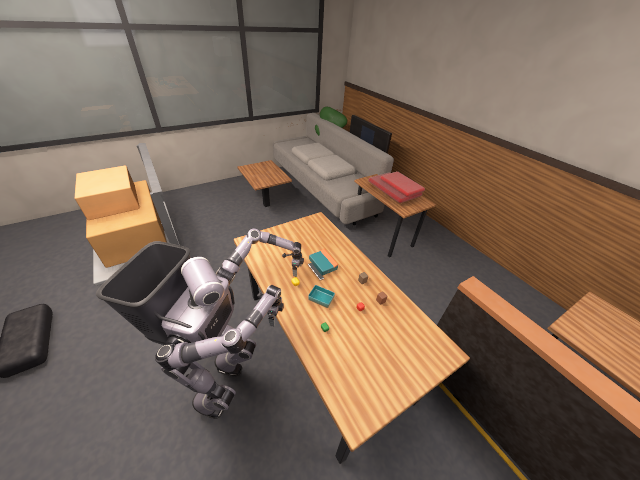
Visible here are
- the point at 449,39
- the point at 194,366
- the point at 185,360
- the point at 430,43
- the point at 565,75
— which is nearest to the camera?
the point at 185,360

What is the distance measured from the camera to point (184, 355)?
3.877 ft

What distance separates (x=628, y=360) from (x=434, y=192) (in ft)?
8.304

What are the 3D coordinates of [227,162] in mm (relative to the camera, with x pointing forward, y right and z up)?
(4357, -1456, 1220)

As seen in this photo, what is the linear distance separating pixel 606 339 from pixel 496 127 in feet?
6.941

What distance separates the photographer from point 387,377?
1.487m

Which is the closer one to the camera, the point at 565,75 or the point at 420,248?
the point at 565,75

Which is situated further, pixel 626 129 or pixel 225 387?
pixel 626 129

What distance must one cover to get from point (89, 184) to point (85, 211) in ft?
0.873

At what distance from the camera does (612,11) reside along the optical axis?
1990 mm

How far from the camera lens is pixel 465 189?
3.368m

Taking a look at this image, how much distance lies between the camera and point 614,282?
2434 millimetres

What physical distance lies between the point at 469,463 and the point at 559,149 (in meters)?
2.649

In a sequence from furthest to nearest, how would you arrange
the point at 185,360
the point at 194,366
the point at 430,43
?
the point at 430,43 > the point at 194,366 > the point at 185,360

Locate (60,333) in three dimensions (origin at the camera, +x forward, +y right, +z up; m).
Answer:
(2.351, -2.204, -0.794)

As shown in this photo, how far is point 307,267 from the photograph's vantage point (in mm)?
2071

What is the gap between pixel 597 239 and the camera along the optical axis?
8.018ft

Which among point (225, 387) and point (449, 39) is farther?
point (449, 39)

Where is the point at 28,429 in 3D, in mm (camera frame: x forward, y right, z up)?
(1834, -1931, -1255)

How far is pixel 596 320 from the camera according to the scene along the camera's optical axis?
1.871m

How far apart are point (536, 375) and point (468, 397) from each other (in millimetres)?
655

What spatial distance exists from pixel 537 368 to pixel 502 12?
9.868ft

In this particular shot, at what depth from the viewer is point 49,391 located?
6.601ft
